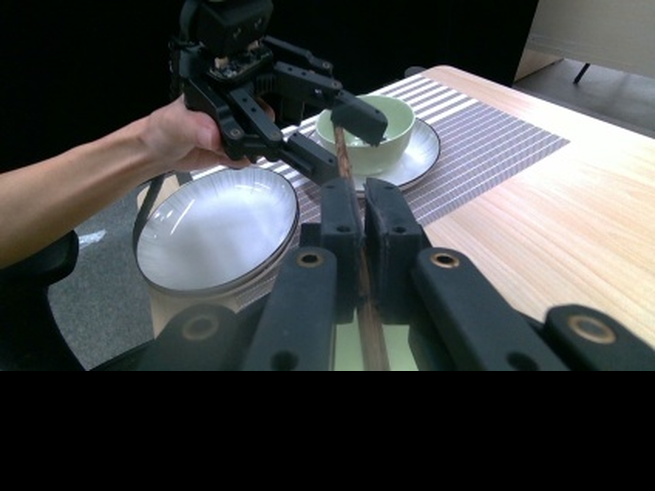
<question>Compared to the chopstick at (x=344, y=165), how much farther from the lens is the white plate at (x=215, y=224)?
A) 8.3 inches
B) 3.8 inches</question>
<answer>A) 8.3 inches</answer>
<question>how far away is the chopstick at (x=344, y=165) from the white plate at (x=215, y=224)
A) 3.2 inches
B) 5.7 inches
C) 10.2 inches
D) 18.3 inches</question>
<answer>C) 10.2 inches</answer>
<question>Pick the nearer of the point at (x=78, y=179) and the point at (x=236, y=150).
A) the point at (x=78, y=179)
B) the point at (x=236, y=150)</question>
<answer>B) the point at (x=236, y=150)</answer>
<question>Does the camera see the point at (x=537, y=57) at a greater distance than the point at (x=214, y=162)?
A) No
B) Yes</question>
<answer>B) Yes</answer>
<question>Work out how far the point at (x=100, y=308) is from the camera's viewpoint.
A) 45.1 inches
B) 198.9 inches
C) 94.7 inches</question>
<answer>A) 45.1 inches</answer>
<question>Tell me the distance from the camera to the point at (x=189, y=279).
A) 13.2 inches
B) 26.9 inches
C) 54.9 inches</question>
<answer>A) 13.2 inches</answer>
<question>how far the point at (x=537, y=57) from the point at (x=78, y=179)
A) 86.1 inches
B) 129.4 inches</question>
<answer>A) 86.1 inches</answer>
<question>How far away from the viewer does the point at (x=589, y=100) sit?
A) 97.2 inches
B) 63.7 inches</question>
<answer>B) 63.7 inches</answer>
